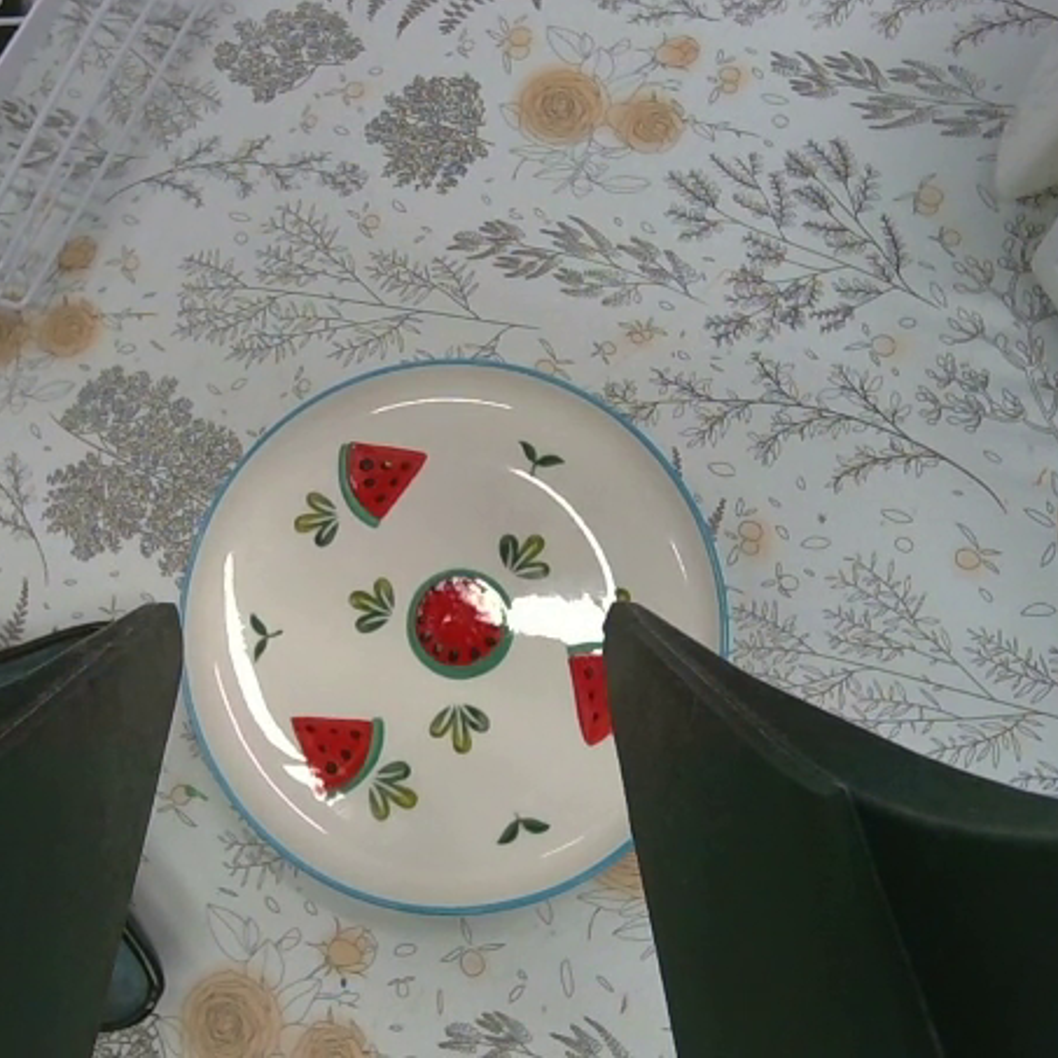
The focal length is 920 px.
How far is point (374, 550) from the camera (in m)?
0.365
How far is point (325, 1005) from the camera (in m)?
0.346
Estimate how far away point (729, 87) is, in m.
0.402
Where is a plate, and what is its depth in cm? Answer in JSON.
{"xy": [414, 557], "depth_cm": 36.1}
